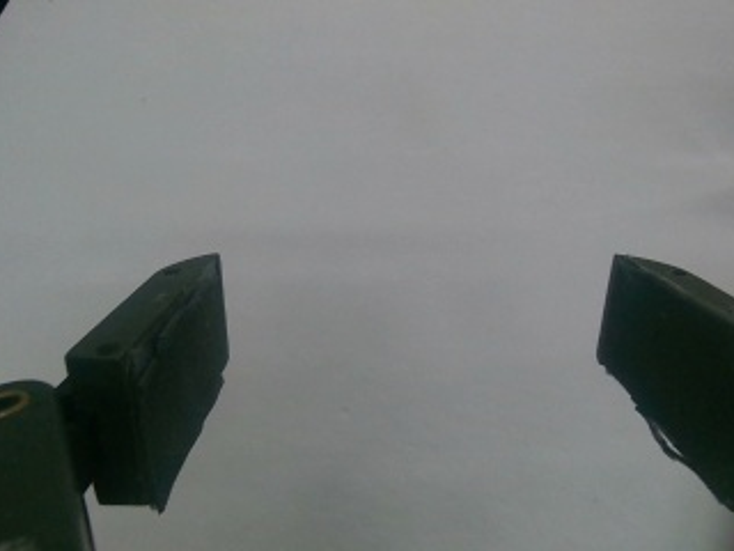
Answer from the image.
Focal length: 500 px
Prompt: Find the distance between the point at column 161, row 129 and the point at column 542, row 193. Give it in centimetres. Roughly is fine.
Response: approximately 17 centimeters

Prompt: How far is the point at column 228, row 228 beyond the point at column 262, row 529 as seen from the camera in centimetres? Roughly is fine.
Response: approximately 6 centimeters

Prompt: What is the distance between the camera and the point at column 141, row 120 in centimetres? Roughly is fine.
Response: approximately 22 centimeters

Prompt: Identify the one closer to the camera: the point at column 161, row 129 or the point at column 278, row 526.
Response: the point at column 278, row 526

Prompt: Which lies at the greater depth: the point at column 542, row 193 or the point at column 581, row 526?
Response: the point at column 542, row 193

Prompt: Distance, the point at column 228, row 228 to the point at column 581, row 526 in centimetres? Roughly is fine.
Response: approximately 15 centimeters

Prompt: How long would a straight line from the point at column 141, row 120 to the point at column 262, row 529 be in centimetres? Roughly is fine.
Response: approximately 18 centimeters

